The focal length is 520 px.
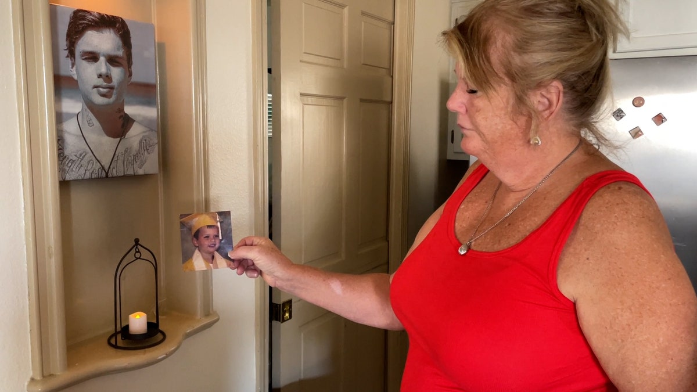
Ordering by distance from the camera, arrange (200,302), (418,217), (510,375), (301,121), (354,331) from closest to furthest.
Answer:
(510,375) < (200,302) < (301,121) < (354,331) < (418,217)

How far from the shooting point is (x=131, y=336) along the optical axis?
1243mm

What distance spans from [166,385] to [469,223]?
0.89m

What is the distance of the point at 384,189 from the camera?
7.58 ft

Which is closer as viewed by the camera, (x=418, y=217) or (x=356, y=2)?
(x=356, y=2)

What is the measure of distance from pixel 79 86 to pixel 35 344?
1.79ft

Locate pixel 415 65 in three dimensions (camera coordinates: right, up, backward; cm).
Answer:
(32, 62, -249)

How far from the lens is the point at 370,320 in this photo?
1.28 m

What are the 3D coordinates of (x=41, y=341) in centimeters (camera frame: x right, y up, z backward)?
(-61, -29, -104)

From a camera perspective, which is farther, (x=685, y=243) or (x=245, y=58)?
(x=685, y=243)

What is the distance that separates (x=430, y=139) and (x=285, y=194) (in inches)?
44.5

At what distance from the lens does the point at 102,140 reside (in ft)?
3.97

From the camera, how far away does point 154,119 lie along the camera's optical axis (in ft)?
4.39

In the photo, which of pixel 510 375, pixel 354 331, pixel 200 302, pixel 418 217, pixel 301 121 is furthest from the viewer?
pixel 418 217

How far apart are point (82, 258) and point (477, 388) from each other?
0.95 m

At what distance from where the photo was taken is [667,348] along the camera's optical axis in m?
0.69

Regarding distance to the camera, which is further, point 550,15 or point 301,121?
point 301,121

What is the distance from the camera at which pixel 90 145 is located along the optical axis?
3.89ft

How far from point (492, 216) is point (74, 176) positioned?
90 centimetres

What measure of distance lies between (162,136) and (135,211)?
21cm

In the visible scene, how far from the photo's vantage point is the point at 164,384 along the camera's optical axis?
4.45 feet

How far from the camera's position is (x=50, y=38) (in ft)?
3.28

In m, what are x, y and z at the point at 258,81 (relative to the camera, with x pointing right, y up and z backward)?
(-0.26, 0.33, -1.51)
